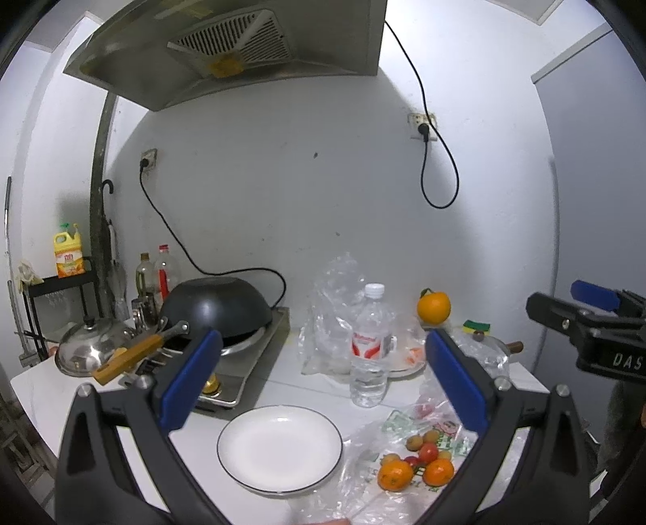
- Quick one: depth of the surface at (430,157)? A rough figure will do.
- about 64 cm
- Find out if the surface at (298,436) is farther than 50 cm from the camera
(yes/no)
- no
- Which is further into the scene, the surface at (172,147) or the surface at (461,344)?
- the surface at (172,147)
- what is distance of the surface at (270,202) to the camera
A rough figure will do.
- about 71 cm
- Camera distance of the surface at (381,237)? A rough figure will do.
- about 69 cm
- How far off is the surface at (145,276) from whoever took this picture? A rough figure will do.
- about 70 cm
